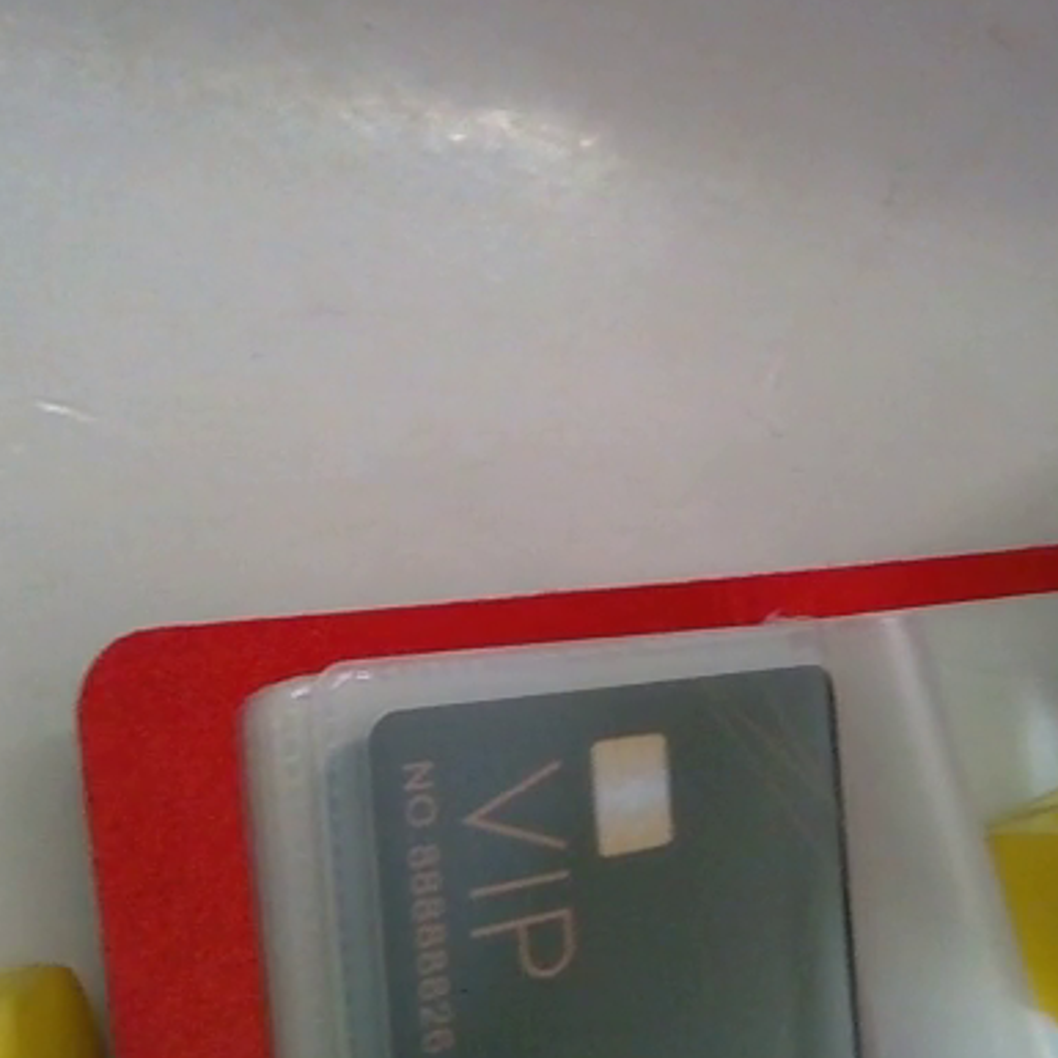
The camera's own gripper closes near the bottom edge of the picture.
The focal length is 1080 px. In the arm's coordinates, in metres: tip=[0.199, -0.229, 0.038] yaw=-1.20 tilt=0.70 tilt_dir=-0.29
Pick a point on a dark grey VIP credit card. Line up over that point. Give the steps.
Dark grey VIP credit card: pixel (619, 971)
Where the gripper would land: (587, 993)
Error right in the image ~ 0.003 m
Error up in the image ~ 0.001 m
Image right, in the arm's axes = (cos(yaw), sin(yaw)) = (cos(-1.20), sin(-1.20)) = (0.362, -0.932)
Image up, in the arm's axes = (-sin(yaw), cos(yaw)) = (0.932, 0.362)
Move = error right * image right + error up * image up = 0.003 * (0.362, -0.932) + 0.001 * (0.932, 0.362) = (0.002, -0.002) m
New position = tip + move = (0.199, -0.229) + (0.002, -0.002) = (0.201, -0.231) m
Length of the move = sqrt(0.002**2 + (-0.002)**2) = 0.003 m
Lined up before the move (within 0.02 m)? 0.003 < 0.02, so yes
